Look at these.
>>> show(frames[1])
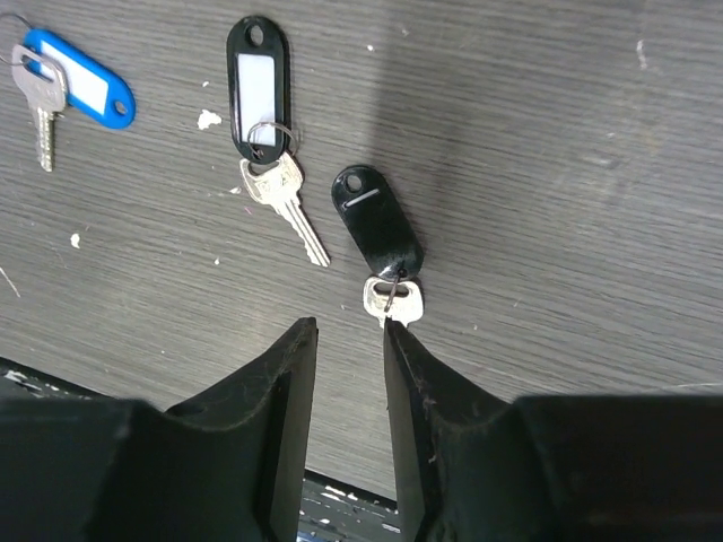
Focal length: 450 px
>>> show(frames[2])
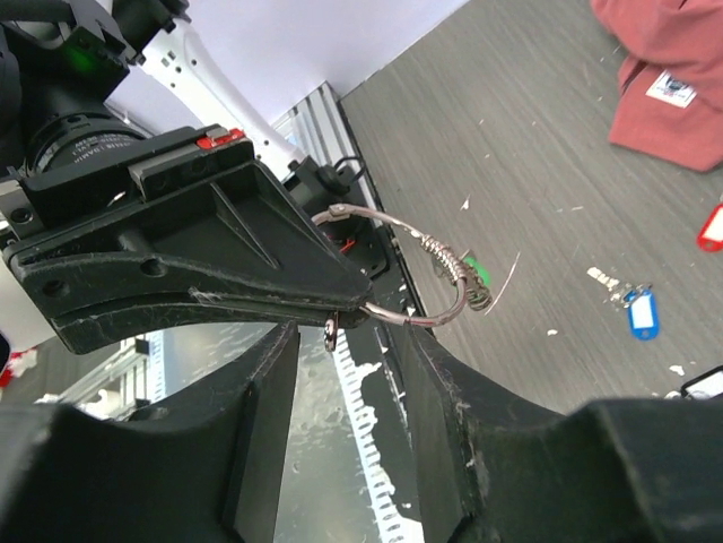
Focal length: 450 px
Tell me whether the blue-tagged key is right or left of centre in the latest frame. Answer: right
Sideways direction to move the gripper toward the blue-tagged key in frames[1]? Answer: left
